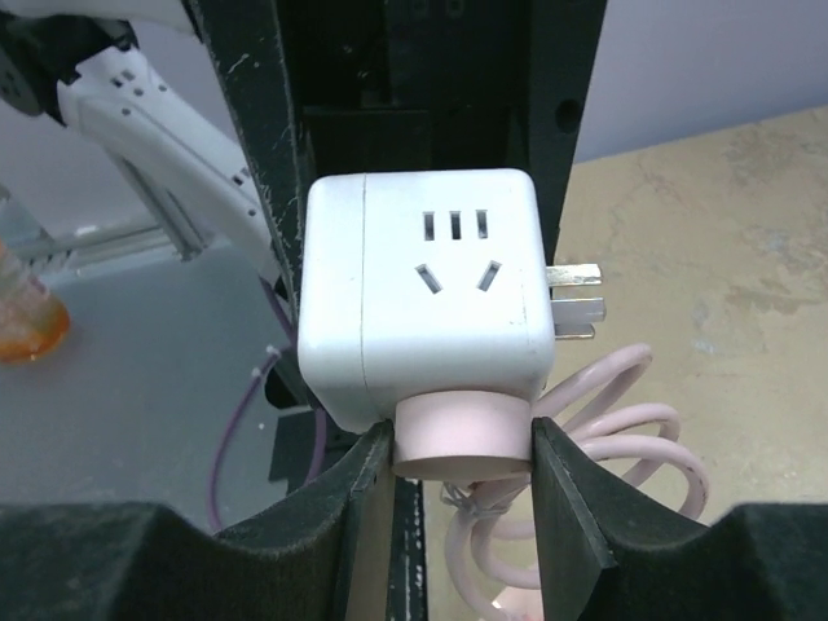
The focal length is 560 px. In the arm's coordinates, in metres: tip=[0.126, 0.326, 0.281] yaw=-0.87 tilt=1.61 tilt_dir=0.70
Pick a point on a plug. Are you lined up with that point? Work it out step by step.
Plug: pixel (426, 326)
Going straight down, the gripper lands at: (465, 417)
Gap right in the image ≈ -0.001 m
Gap up in the image ≈ 0.000 m
Image right, in the arm's axes = (cos(yaw), sin(yaw)) = (cos(-0.87), sin(-0.87)) = (0.645, -0.764)
Image up, in the arm's axes = (-sin(yaw), cos(yaw)) = (0.764, 0.645)
Move = gap right · image right + gap up · image up = -0.001 · (0.645, -0.764) + 0.000 · (0.764, 0.645) = (-0.001, 0.001) m
Target = tip + move = (0.126, 0.326) + (-0.001, 0.001) = (0.125, 0.327) m
Distance to move = √((-0.001)² + 0.001²) = 0.001 m
Lined up (within 0.02 m)? 0.001 < 0.02, so yes
